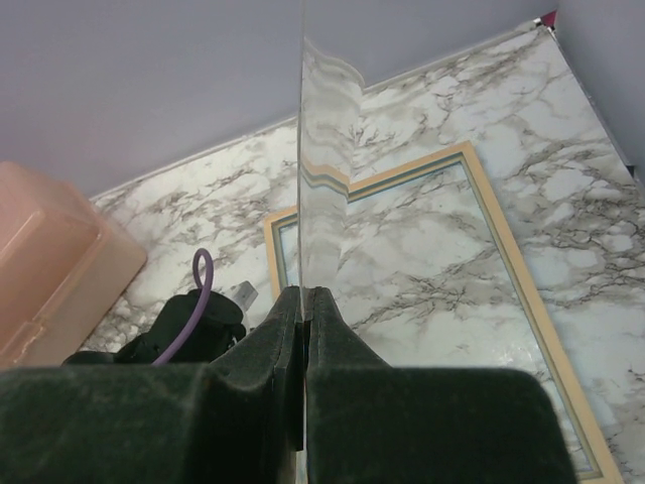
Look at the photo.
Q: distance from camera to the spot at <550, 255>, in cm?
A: 48
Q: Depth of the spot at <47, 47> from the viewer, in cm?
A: 56
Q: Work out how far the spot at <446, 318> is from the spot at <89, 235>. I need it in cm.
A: 54
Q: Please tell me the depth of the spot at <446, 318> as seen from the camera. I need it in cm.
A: 50
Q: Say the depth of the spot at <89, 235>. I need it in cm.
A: 61
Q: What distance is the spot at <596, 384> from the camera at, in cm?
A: 42
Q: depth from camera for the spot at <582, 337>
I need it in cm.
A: 44
